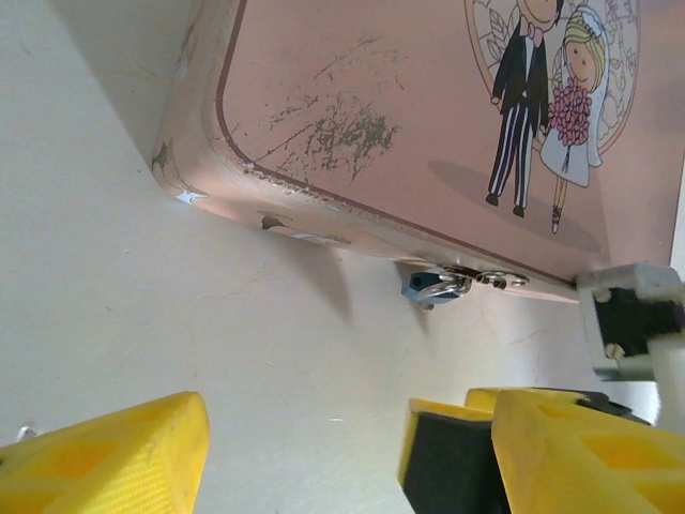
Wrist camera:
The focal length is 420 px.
Give me the range from the camera to the table at x=162, y=322. I need it in cm. No need to be exact.
17 cm
Quick check: how far is the tin at x=428, y=129 from the table at x=162, y=322? I need it in cm. No need to be exact.
12 cm
I'm trying to figure out if the tin at x=428, y=129 or the point at x=506, y=270 is closer to the camera. Which?
the tin at x=428, y=129
What's the camera depth reading for the point at x=236, y=71? I need it in cm. No need to be exact.
9 cm
how much farther is the point at x=54, y=403 compared to the point at x=141, y=406
I need it in cm. No need to be exact.
6 cm
